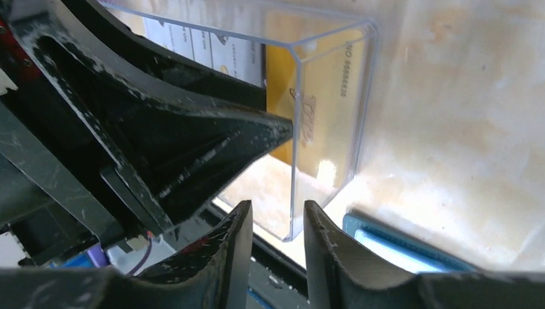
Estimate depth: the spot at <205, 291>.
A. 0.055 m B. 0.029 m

A

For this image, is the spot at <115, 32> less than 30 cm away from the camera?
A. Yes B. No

A

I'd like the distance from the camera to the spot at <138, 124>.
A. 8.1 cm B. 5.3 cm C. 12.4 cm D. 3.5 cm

C

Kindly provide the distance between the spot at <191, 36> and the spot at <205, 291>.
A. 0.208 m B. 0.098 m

A

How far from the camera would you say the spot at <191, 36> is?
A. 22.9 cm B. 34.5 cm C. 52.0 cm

A

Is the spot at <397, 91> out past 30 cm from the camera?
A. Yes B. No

B

